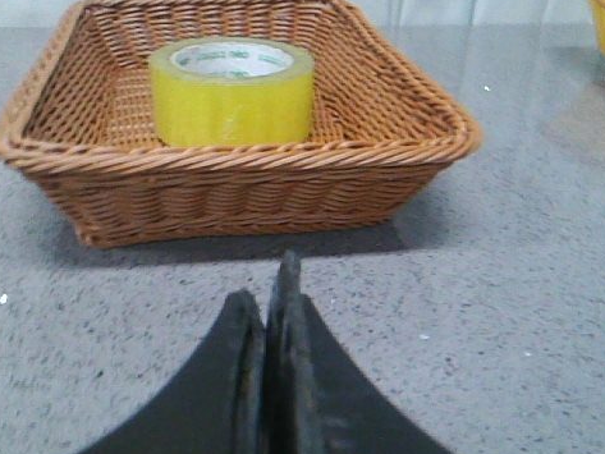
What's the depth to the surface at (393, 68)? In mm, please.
415 millimeters
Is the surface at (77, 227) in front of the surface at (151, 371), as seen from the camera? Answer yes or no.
No
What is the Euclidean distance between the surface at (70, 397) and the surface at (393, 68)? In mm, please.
285 millimeters
